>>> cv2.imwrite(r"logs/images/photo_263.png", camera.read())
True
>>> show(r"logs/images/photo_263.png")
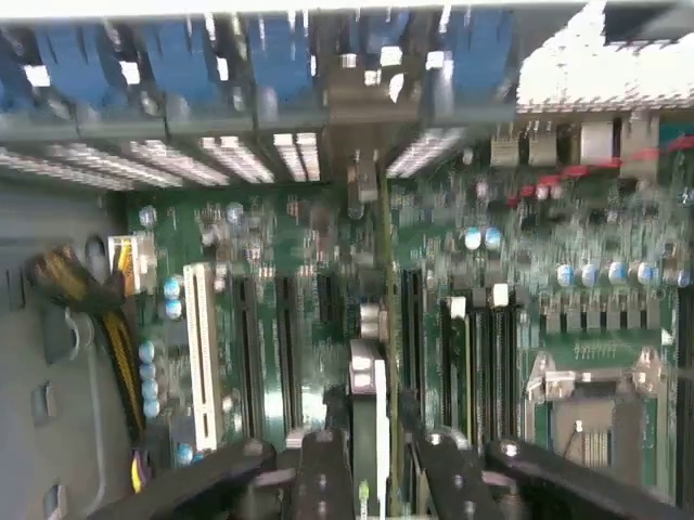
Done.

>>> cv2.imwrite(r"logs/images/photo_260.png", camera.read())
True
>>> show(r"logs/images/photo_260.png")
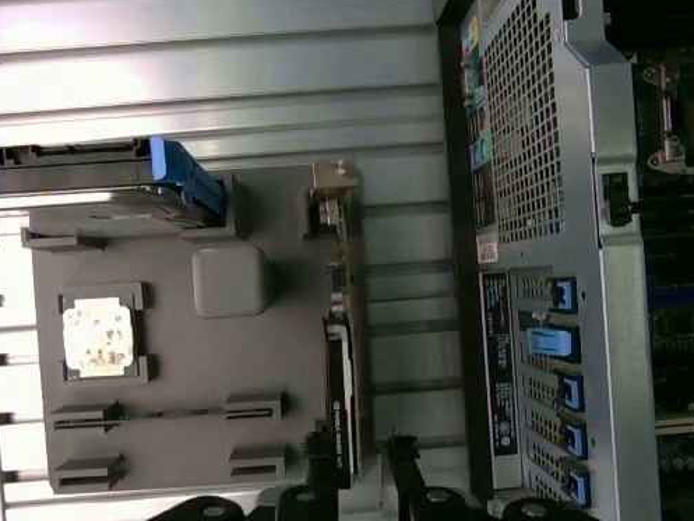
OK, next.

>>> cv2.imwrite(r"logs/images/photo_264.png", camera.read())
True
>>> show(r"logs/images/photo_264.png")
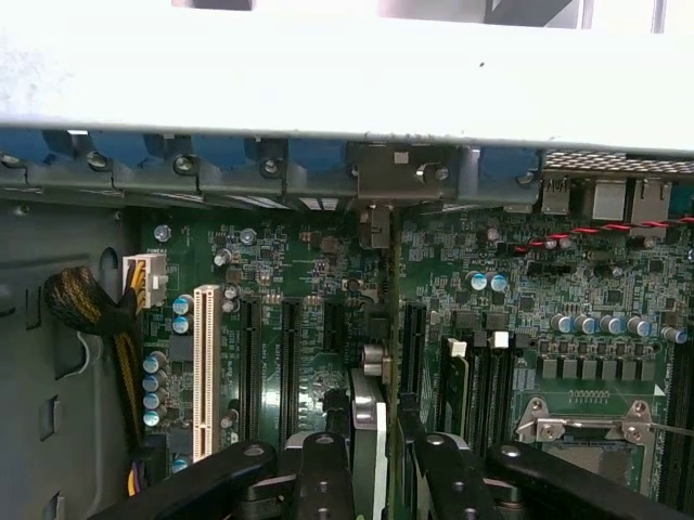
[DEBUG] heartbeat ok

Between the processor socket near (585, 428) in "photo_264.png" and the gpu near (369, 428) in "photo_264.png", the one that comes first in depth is the gpu.
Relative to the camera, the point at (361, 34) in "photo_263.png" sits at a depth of 92mm.
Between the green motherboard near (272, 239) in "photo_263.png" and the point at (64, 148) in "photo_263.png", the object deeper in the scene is the green motherboard near (272, 239) in "photo_263.png".
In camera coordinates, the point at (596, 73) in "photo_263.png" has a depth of 134mm.
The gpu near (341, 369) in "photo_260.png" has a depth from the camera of 289mm.
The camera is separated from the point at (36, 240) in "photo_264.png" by 145mm.
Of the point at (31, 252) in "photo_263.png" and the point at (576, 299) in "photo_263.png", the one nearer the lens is the point at (31, 252) in "photo_263.png".
